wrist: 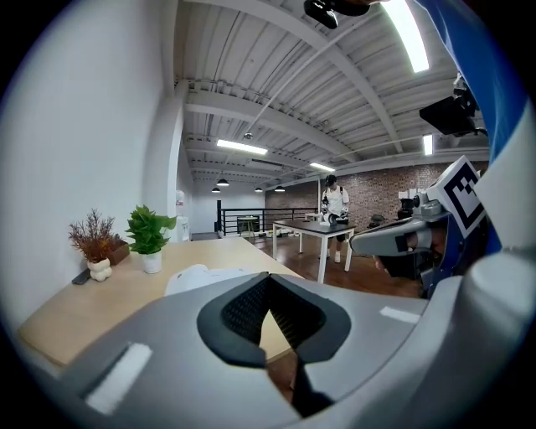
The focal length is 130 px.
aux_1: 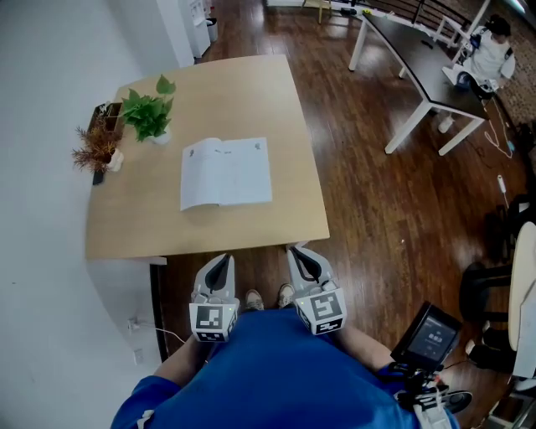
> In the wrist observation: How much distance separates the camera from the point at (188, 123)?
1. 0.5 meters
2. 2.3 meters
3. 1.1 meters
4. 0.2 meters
2
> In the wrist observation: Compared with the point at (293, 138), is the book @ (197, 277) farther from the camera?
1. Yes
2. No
2
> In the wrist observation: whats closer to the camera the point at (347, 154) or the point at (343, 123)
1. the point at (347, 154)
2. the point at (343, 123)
2
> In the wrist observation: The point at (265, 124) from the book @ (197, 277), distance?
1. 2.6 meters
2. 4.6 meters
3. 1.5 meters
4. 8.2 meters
1
